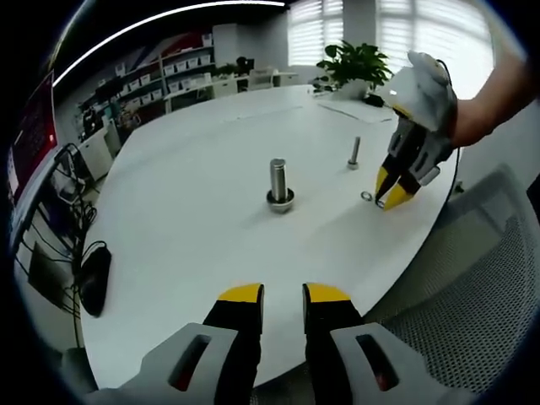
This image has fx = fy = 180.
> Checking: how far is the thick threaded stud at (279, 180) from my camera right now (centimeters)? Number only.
20.8
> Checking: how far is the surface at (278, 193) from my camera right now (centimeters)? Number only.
22.2
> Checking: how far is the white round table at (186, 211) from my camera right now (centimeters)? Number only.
24.4
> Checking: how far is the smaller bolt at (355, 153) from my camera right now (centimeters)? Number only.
28.4
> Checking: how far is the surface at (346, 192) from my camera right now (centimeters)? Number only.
26.1
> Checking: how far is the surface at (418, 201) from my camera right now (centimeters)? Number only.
24.3
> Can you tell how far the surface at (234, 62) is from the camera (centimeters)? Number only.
361.6
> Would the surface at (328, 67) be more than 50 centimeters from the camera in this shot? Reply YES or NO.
YES
